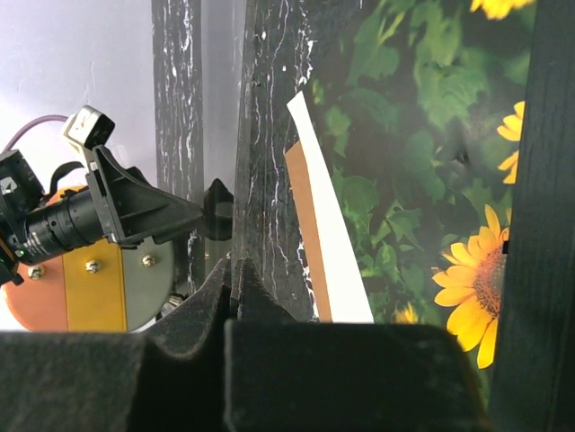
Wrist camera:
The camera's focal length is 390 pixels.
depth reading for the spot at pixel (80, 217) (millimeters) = 388
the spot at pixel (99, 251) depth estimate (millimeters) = 537
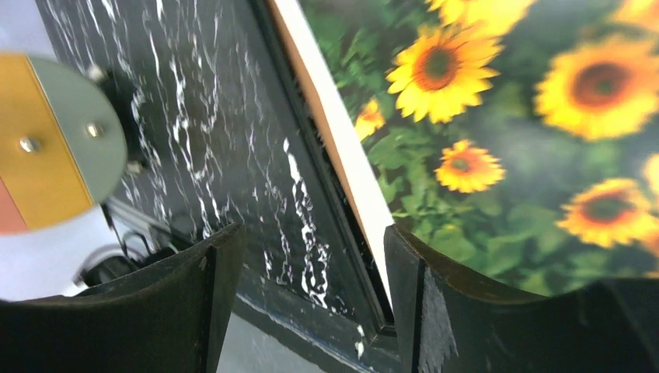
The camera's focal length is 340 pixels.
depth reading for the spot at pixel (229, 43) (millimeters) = 339
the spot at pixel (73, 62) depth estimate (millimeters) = 578
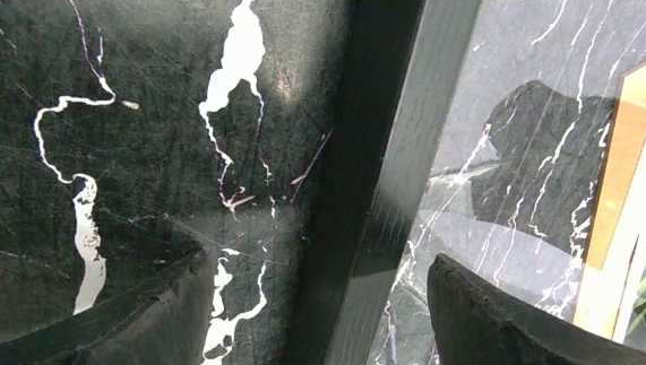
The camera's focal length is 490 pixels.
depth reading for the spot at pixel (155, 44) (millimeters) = 112
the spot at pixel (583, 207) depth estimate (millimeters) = 243
